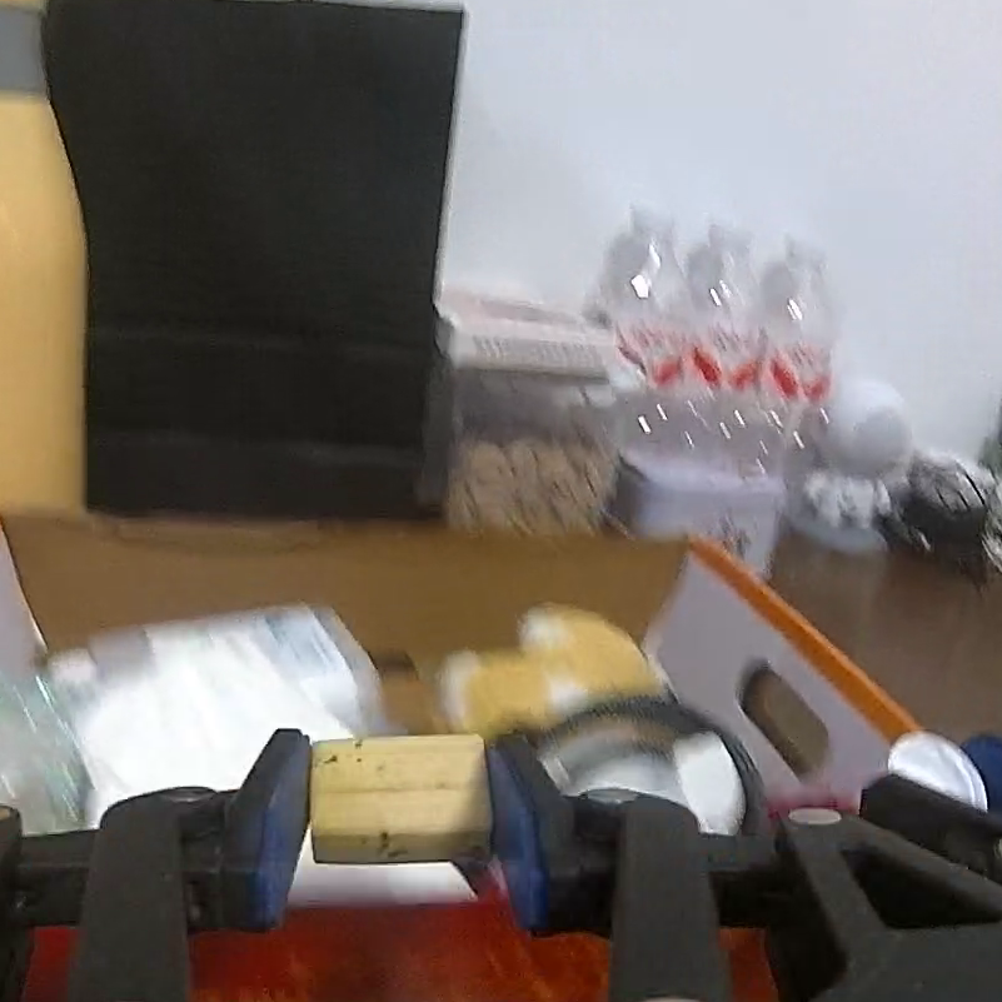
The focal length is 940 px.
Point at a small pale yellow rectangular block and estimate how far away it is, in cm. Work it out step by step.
Position in the image: (383, 797)
Opposite edges: (397, 738), (402, 862)
Size in the image = √((402 − 397)² + (862 − 738)²) = 124 px
Actual size ≈ 1.8 cm
Distance from the camera = focal length × actual size / size in the image = 940 × 1.8 / 124 = 13.6 cm
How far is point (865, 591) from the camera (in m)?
0.592
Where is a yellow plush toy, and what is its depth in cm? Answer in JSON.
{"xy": [571, 657], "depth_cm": 33.3}
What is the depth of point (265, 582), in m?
0.407
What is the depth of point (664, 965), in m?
0.067
